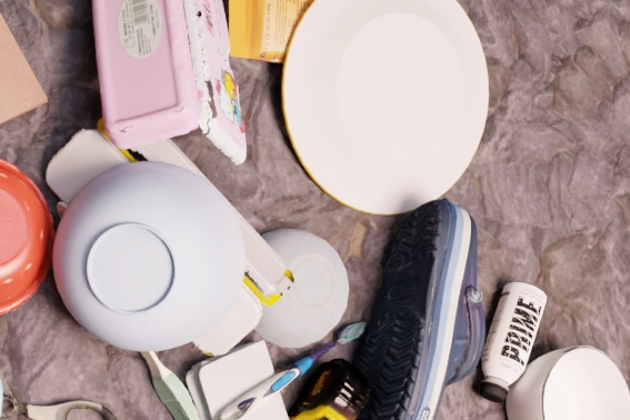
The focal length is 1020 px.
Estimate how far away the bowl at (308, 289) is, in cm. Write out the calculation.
Edge pixels: (297, 229), (297, 349)
Physical size ≈ 10.5 cm
Size in pixels = 349 - 229 = 120 px
Depth = focal length · physical size / size in pixels = 1020 · 10.5 / 120 = 89.2 cm
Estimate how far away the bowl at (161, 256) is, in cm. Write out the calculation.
Edge pixels: (51, 255), (246, 255)
Physical size ≈ 14.5 cm
Size in pixels = 246 - 51 = 195 px
Depth = focal length · physical size / size in pixels = 1020 · 14.5 / 195 = 75.8 cm
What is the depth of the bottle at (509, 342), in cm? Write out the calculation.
Edge pixels: (527, 283), (492, 401)
Physical size ≈ 11.7 cm
Size in pixels = √((527 - 492)² + (401 - 283)²) = 123 px
Depth = focal length · physical size / size in pixels = 1020 · 11.7 / 123 = 97.0 cm
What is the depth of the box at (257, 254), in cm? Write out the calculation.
Edge pixels: (77, 133), (258, 326)
Physical size ≈ 21.6 cm
Size in pixels = √((258 - 77)² + (326 - 133)²) = 265 px
Depth = focal length · physical size / size in pixels = 1020 · 21.6 / 265 = 83.1 cm
